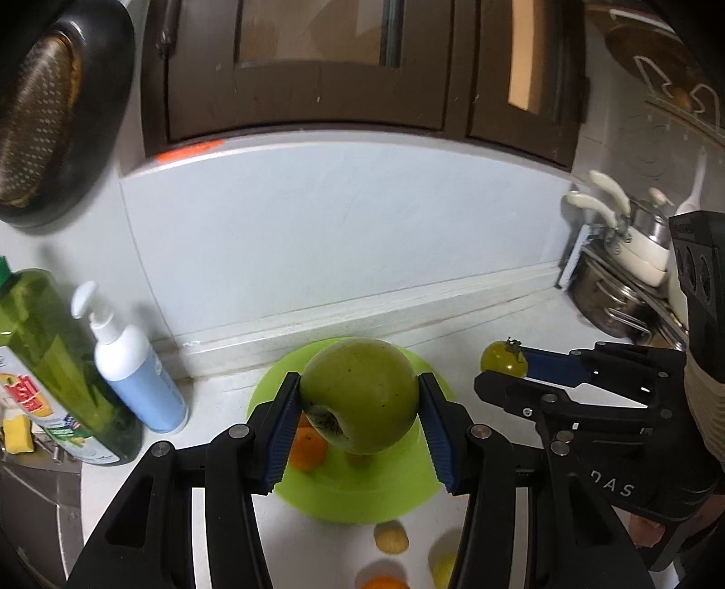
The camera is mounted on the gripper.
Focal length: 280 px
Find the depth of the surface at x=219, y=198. The depth is 0.209 m.
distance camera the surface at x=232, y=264 Its depth is about 0.254 m.
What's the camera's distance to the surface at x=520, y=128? It's about 0.337 m away.
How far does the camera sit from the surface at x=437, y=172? Maybe 0.274 m.
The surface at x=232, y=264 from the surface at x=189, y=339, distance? Close to 0.111 m.
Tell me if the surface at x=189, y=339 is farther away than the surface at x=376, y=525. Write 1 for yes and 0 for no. 1
